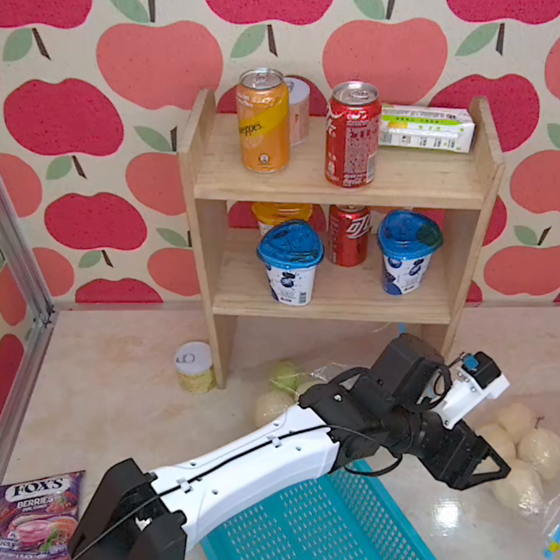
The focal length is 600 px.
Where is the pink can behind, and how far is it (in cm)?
(297, 136), 82.9 cm
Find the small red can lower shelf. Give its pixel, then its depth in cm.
(350, 227), 92.3 cm
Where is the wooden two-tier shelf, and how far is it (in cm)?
(462, 185), 77.9 cm
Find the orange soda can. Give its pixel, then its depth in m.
(263, 146), 0.757 m
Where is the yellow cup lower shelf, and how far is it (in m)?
(268, 214), 0.925 m
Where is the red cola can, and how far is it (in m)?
(352, 139), 0.709 m
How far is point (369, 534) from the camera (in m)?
0.906
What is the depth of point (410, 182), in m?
0.781
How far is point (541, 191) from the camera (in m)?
1.078
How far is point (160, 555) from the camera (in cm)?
45.6
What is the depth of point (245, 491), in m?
0.527
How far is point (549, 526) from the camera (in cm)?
78.6
